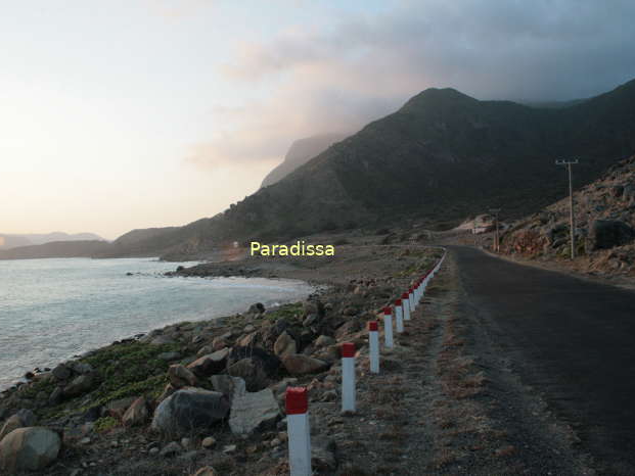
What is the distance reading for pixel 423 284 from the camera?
18.5m

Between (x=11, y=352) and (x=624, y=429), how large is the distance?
22.6m

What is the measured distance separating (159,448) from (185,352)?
10.3m

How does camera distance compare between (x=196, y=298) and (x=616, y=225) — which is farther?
(x=196, y=298)

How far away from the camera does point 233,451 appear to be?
17.0 ft

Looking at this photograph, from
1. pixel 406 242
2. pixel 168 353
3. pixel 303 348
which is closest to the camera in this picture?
pixel 303 348

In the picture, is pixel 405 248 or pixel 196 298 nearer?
pixel 196 298

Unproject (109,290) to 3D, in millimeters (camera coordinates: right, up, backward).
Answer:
(-21816, -5550, -46931)

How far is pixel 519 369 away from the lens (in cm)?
778

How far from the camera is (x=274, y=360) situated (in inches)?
369

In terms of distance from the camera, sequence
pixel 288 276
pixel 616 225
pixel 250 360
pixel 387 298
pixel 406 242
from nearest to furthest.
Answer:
pixel 250 360, pixel 387 298, pixel 616 225, pixel 288 276, pixel 406 242

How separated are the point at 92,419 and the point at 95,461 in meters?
4.82

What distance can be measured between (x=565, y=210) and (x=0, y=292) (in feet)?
199

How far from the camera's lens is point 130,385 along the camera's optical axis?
1193 cm

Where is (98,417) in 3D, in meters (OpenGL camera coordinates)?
(-4.71, -3.86, -9.60)

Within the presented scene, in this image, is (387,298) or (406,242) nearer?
(387,298)

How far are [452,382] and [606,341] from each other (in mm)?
4410

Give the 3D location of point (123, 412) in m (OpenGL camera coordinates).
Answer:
(-3.73, -3.35, -8.59)

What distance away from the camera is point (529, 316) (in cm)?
1296

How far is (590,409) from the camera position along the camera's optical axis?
567 centimetres

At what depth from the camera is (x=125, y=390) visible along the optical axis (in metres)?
11.0

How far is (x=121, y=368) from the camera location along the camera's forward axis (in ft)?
46.3

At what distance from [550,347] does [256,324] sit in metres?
12.6
